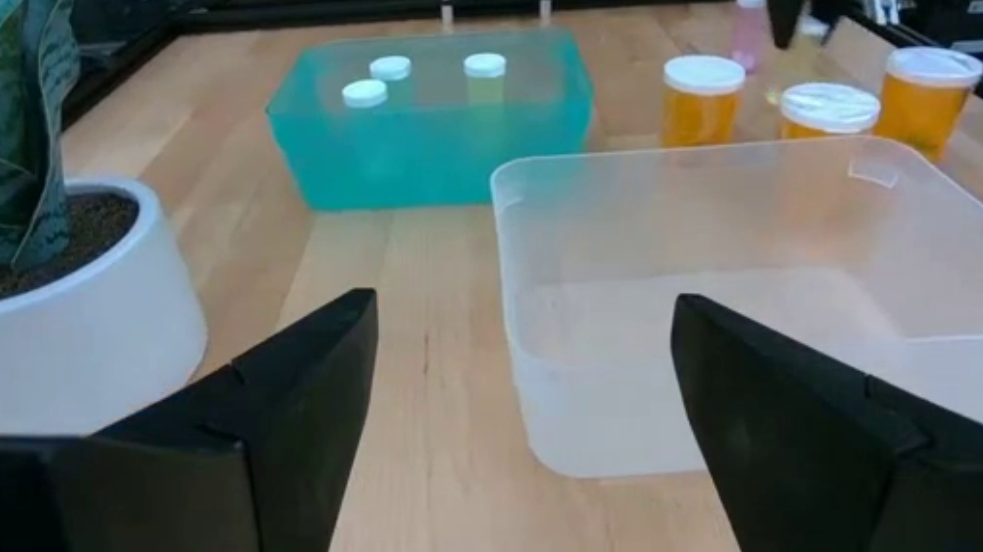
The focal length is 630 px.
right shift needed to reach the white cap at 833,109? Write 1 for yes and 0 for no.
1

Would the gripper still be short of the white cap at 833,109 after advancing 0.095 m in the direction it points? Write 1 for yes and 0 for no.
1

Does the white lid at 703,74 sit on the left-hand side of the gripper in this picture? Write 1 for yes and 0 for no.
0

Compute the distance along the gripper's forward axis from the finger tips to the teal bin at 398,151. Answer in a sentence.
Along the gripper's pointing direction, the teal bin at 398,151 lies ahead of the fingertips by 25.9 cm.

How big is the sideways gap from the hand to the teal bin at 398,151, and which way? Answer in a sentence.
Compared with the fingertips, the teal bin at 398,151 sits off to the side by 5.3 cm to the left.

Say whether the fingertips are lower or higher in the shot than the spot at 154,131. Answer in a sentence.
The fingertips are lower in the shot.

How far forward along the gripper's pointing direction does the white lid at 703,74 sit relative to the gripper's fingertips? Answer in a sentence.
The forward offset of the white lid at 703,74 from the gripper's fingertips along the gripper's axis is 27.6 cm.

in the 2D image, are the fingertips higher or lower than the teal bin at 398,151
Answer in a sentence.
The fingertips are lower in the 2D image.

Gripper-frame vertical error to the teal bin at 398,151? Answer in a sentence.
The up/down offset of the teal bin at 398,151 from the tool axis, in the gripper's own frame, is 3.5 cm down.

